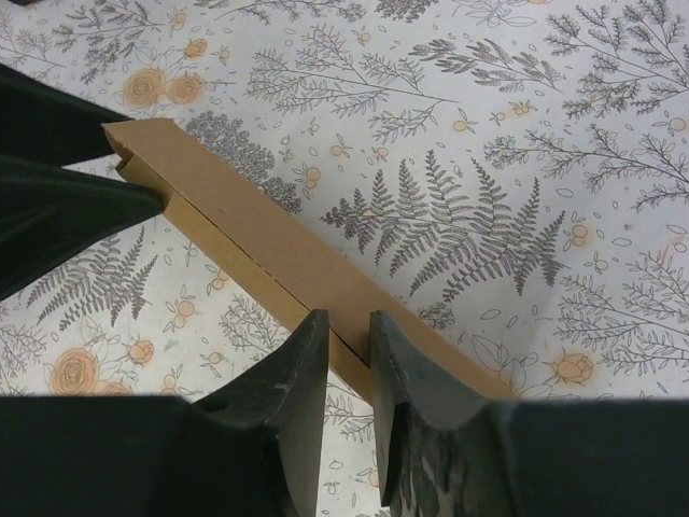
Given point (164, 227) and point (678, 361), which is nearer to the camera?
point (678, 361)

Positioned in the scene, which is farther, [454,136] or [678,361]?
[454,136]

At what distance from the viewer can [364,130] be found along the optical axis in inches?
13.30

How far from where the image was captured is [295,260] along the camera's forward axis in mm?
170

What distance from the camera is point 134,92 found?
0.396 meters

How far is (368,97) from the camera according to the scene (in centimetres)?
34.4

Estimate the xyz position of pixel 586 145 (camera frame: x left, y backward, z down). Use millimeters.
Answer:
(-157, -299, -73)

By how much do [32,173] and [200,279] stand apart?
0.184 metres

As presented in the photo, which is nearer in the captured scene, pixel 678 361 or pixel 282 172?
pixel 678 361

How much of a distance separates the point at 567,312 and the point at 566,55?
17.9 cm

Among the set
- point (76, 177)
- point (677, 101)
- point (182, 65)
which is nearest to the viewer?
point (76, 177)

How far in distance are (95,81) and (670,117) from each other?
0.447m

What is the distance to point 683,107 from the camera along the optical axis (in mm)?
291

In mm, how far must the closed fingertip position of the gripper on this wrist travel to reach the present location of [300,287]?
24

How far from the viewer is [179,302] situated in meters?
0.335

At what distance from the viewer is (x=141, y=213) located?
0.190m

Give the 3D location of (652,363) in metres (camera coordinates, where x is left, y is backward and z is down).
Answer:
(-0.175, -0.259, 0.060)

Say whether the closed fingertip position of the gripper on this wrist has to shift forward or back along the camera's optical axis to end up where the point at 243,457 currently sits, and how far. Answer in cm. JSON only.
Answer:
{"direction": "back", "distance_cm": 10.1}

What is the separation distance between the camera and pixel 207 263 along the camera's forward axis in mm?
339

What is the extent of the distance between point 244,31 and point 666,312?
14.47 inches

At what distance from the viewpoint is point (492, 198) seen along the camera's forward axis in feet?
0.997

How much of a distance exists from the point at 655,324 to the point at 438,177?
6.20 inches

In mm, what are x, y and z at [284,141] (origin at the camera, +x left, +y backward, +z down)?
(45, -350, -87)

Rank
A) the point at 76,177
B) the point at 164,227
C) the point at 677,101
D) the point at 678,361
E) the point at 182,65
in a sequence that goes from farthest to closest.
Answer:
the point at 182,65, the point at 164,227, the point at 677,101, the point at 678,361, the point at 76,177

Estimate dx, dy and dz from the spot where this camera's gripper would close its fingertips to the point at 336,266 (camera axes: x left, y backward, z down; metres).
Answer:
(0.004, -0.020, -0.017)

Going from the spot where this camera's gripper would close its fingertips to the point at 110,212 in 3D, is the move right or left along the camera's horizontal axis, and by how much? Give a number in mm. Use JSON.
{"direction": "left", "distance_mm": 92}

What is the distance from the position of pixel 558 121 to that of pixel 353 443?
0.811 feet
